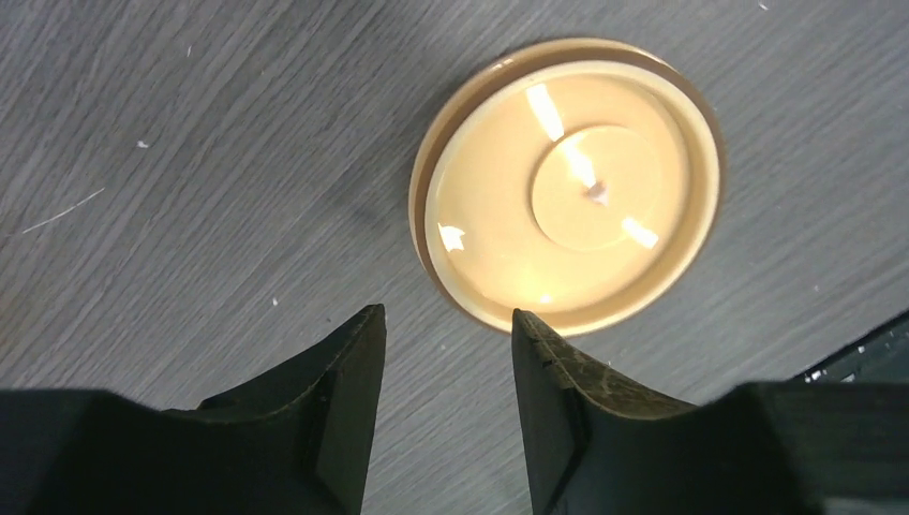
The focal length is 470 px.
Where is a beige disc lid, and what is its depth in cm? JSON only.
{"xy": [569, 165], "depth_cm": 15.9}
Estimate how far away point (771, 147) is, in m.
0.175
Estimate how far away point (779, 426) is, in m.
0.033
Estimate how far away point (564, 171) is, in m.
0.160
